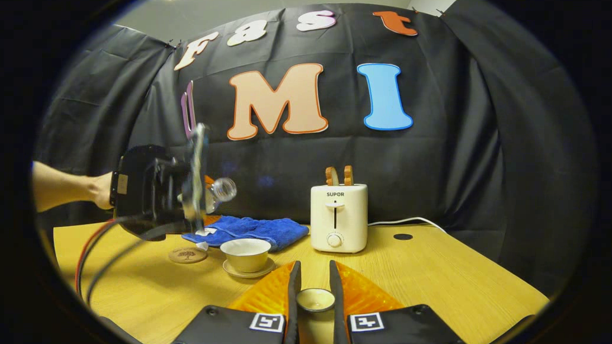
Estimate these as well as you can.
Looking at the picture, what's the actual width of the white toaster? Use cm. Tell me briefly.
Something like 13.0 centimetres.
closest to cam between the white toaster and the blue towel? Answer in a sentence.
The white toaster is in front.
